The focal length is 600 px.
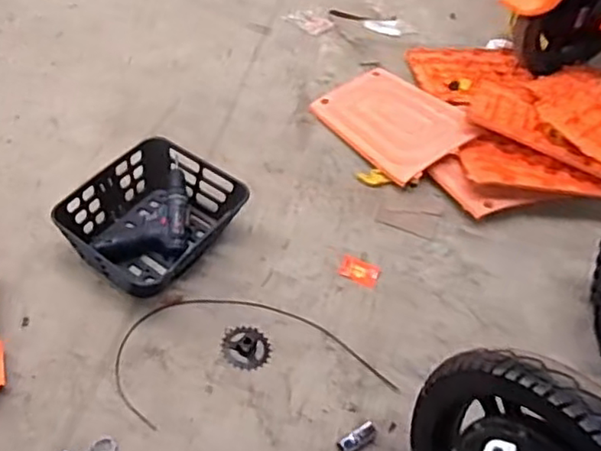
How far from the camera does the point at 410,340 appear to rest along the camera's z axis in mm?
1178

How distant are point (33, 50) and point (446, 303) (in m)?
1.22

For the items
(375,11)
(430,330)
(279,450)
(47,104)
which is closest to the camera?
(279,450)

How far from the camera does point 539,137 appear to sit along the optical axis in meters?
1.49

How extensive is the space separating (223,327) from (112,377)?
0.23 metres

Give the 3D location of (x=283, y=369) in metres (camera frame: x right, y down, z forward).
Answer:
(-0.041, 0.253, 1.073)

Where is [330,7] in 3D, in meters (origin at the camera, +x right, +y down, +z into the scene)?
(0.063, -0.660, 1.923)

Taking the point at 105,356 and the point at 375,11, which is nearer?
the point at 105,356

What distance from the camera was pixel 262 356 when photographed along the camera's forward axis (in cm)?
107.1

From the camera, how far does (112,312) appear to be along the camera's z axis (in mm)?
1070

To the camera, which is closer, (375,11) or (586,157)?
(586,157)

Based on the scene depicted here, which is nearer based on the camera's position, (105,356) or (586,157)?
(105,356)

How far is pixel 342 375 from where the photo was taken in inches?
42.95

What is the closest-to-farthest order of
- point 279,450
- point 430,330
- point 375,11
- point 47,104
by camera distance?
point 279,450, point 430,330, point 47,104, point 375,11

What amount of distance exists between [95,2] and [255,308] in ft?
3.83

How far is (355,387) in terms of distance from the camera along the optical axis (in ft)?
3.55

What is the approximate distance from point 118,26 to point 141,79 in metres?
0.27

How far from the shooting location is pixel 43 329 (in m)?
1.01

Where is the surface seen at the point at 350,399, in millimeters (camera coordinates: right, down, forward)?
(71, 295, 1062)

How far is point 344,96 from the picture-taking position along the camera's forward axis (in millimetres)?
1551

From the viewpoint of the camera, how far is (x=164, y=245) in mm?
1148

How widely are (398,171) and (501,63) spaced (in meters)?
0.58

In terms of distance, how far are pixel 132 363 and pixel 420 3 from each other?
1.51 metres
